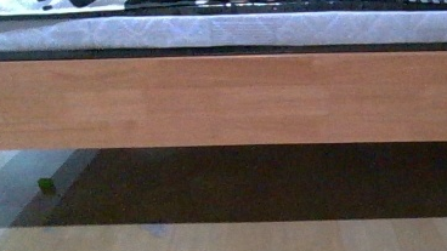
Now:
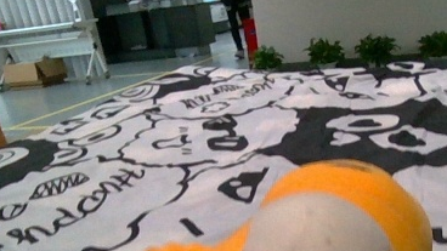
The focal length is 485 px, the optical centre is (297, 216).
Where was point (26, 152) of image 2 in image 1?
out of view
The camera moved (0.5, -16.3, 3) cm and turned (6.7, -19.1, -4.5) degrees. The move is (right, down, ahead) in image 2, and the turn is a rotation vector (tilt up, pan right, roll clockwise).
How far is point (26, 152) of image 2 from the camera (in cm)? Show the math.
Same point in image 1: out of view, so can't triangulate
Estimated depth ≈ 85.9 cm
